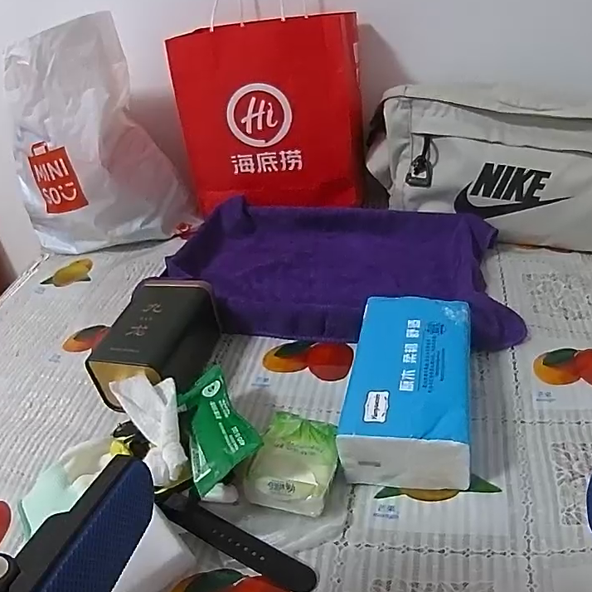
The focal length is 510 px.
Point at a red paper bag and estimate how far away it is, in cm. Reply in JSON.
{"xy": [266, 93], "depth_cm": 58.5}
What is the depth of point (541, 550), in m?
0.30
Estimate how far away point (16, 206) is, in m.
0.81
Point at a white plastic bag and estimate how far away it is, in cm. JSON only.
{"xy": [95, 178], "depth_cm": 56.9}
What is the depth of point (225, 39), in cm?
54.6
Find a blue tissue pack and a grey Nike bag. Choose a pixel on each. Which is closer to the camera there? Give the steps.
Blue tissue pack: pixel (404, 425), depth ≈ 32.7 cm
Grey Nike bag: pixel (556, 175), depth ≈ 57.0 cm
Comparison: 32.7 < 57.0
Closer to the camera: blue tissue pack
